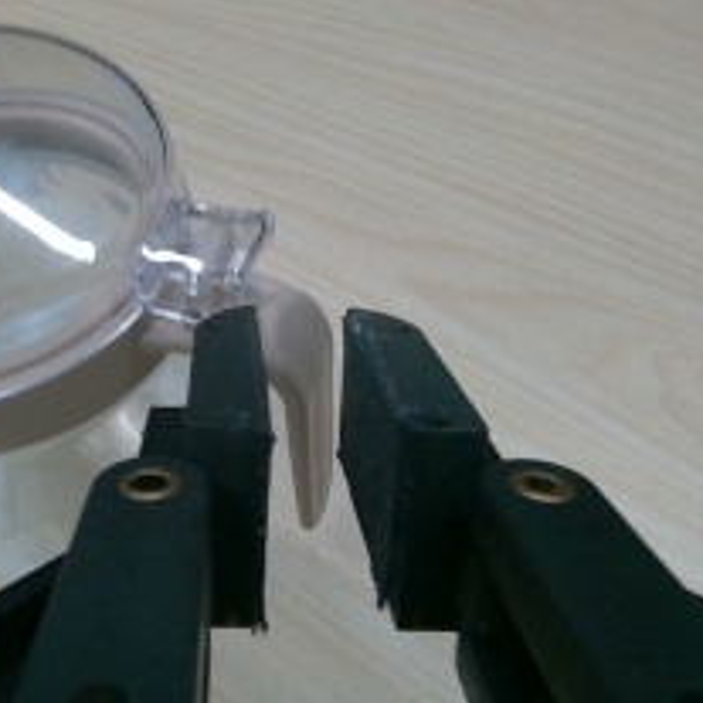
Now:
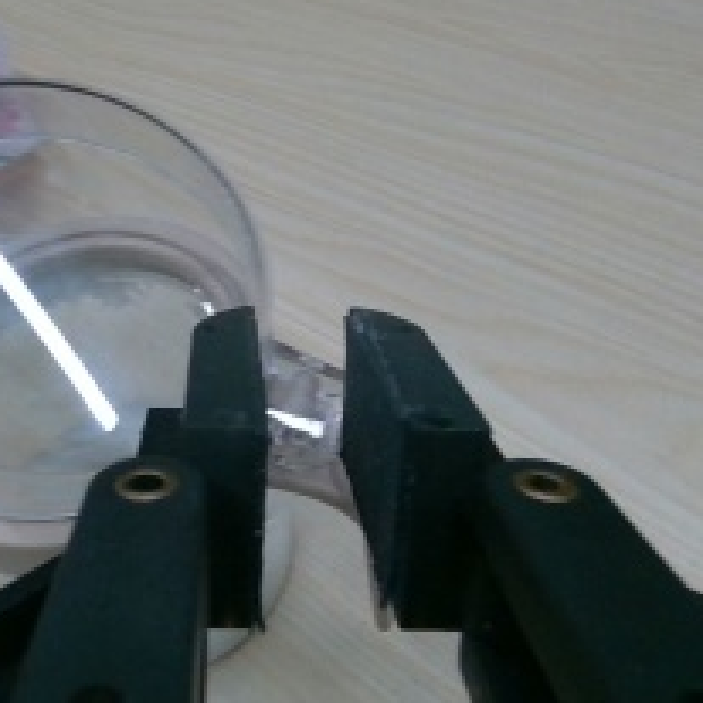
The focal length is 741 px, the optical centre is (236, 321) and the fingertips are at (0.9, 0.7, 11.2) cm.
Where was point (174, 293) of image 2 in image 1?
[91, 179]
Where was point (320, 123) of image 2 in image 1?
[251, 50]
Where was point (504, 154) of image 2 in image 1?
[434, 83]
